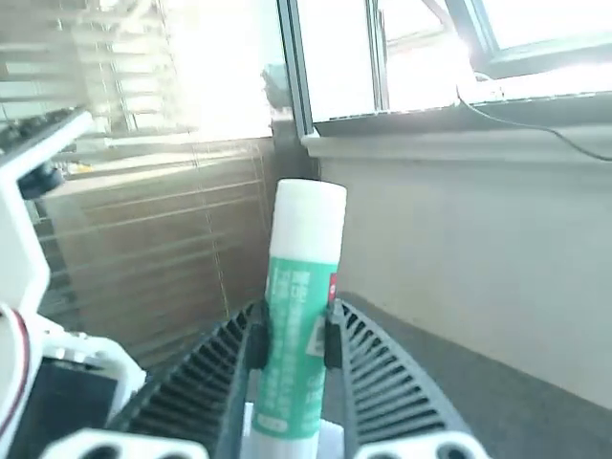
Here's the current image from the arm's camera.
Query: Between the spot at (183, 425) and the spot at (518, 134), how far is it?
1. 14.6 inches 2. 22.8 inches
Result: 1.
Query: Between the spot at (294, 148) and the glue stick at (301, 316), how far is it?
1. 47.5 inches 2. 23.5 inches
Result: 2.
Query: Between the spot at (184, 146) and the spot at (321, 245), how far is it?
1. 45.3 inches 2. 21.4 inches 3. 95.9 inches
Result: 2.
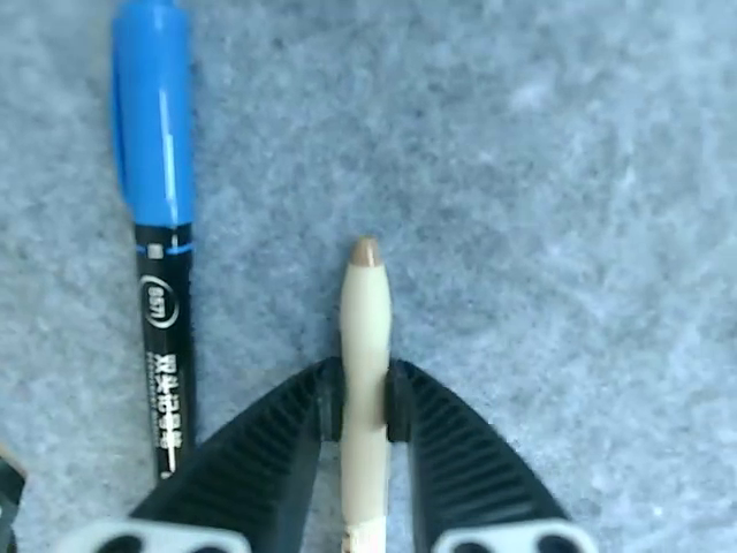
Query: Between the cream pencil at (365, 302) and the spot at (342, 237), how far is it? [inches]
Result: 0.6 inches
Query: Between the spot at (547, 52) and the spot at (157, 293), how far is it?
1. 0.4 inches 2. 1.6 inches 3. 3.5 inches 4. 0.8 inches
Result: 3.
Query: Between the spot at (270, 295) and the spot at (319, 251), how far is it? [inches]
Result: 0.6 inches
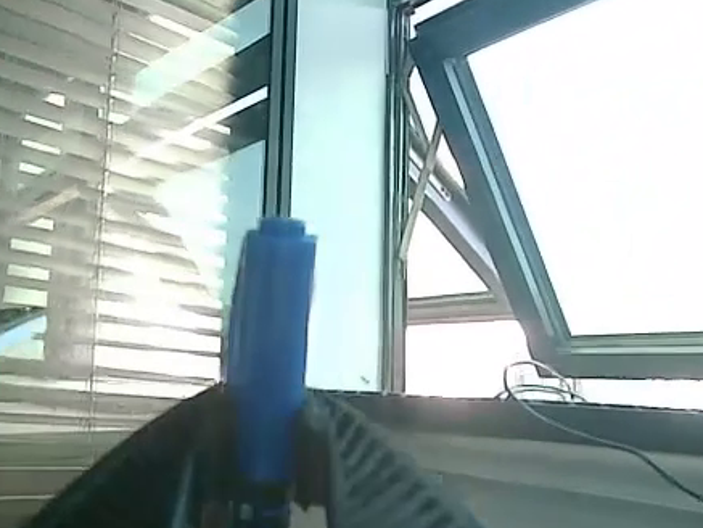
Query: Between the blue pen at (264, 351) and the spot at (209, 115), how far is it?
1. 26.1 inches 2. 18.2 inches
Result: 1.
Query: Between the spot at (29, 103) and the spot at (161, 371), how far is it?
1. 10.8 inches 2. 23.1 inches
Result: 1.
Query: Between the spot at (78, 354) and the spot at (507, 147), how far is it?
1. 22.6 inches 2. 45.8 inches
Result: 1.
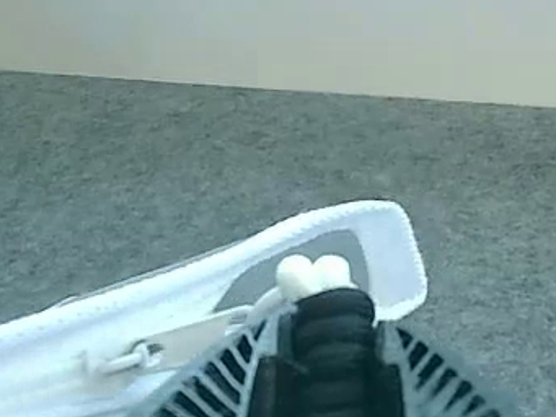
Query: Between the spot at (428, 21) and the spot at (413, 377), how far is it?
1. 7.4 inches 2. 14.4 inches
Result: 2.
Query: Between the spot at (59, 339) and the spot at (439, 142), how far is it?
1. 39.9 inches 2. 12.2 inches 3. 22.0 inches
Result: 2.
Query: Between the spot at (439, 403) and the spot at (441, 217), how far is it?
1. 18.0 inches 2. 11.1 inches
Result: 2.
